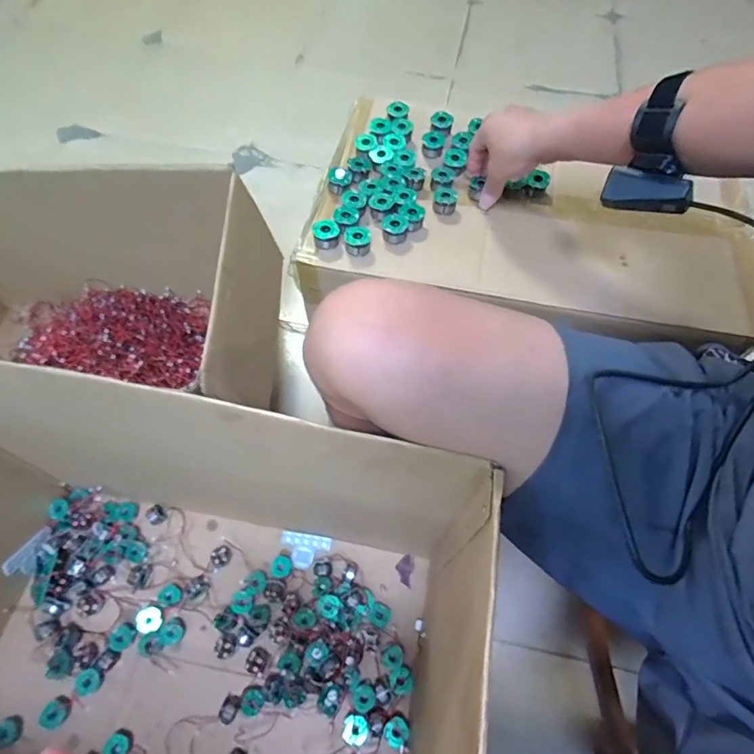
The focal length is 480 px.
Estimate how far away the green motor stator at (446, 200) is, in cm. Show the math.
Opposite edges: (445, 186), (445, 215)
Physical size: about 3.7 cm
Size in pixels = 215 - 186 = 29 px
Depth = focal length * physical size / size in pixels = 480 * 3.7 / 29 = 61.2 cm
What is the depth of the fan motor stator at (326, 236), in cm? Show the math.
Opposite edges: (326, 219), (326, 249)
Physical size: about 3.7 cm
Size in pixels = 249 - 219 = 30 px
Depth = focal length * physical size / size in pixels = 480 * 3.7 / 30 = 59.2 cm
